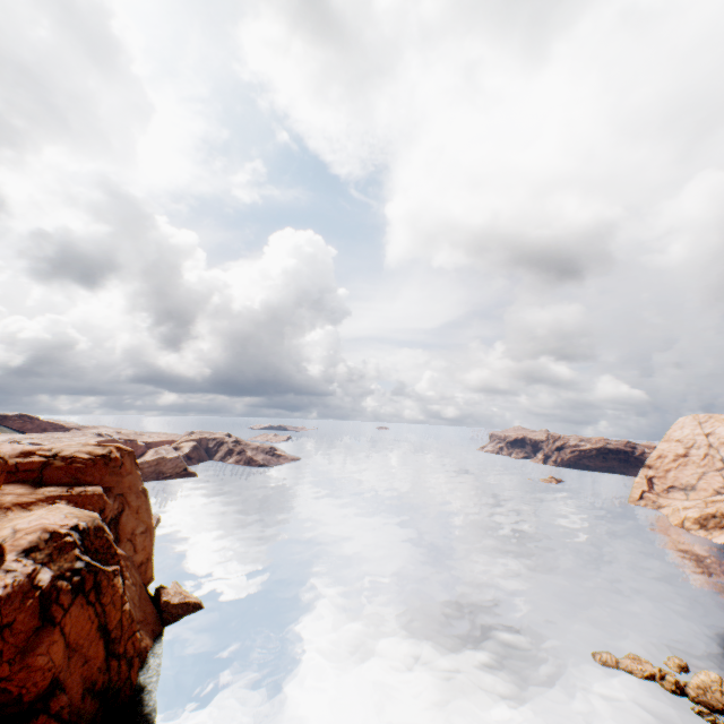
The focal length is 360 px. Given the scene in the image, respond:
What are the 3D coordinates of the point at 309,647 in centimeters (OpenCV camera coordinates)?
(-575, 3122, 3956)

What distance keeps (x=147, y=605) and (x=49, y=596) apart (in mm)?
20299

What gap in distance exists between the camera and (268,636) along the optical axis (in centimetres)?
4119

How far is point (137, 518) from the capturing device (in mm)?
50312

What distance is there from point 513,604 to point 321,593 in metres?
26.5

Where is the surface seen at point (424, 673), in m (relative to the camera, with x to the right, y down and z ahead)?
(6.32, 31.37, 36.44)

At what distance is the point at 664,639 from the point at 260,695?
46.9m

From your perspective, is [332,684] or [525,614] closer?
[332,684]

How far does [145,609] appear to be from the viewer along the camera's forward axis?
135ft

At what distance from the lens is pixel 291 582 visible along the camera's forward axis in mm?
53656

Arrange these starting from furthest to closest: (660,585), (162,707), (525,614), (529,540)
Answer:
1. (529,540)
2. (660,585)
3. (525,614)
4. (162,707)

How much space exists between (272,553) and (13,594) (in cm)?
4445

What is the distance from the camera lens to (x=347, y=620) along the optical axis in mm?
44719

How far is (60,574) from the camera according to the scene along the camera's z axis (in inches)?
1062

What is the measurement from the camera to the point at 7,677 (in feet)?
70.7

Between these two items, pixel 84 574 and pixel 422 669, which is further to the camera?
pixel 422 669

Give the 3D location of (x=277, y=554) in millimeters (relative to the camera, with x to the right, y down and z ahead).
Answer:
(-14631, 33484, 62844)

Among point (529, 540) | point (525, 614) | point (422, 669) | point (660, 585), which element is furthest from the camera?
point (529, 540)

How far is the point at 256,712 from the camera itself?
31.2 m

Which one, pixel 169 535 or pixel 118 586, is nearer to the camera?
pixel 118 586

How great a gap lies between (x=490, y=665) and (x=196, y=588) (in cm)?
3884

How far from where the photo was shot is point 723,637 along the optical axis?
44.5 m

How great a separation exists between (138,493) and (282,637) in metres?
28.8
